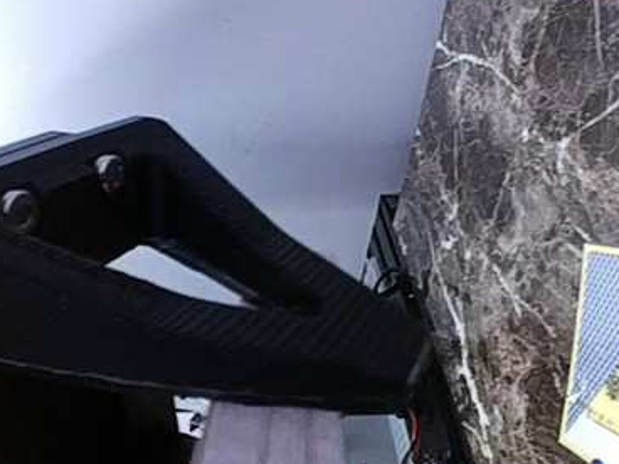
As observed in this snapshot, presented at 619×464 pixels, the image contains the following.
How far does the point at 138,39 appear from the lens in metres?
0.485

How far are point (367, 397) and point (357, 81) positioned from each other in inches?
19.11

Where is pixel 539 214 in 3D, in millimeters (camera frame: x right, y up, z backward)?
(125, 10, -298)

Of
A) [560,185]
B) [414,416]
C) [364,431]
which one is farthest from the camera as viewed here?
[364,431]

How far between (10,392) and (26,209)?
1.53 inches

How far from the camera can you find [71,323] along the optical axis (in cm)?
7.0

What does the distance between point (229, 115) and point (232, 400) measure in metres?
0.486

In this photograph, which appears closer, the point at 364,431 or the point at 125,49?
the point at 125,49

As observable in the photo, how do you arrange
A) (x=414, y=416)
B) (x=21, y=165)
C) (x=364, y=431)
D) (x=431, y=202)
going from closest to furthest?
(x=21, y=165) < (x=414, y=416) < (x=431, y=202) < (x=364, y=431)

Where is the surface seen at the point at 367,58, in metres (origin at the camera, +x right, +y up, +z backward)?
(0.052, 0.161, -0.515)

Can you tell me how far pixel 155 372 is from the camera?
71mm

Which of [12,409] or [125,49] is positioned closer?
[12,409]

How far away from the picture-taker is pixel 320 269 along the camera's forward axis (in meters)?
0.091

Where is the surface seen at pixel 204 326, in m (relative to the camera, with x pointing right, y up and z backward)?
(-0.014, -0.012, -0.073)

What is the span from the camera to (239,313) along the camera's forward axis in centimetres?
7.6

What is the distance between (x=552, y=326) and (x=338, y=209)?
35.1 cm

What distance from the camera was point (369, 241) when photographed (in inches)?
25.06

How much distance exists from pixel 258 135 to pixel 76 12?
20.9cm

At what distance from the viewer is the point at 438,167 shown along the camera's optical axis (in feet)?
1.488

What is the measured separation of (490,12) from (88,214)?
1.132 feet

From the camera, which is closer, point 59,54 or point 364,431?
point 59,54

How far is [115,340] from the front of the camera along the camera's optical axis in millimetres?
70

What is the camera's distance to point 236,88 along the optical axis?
521mm
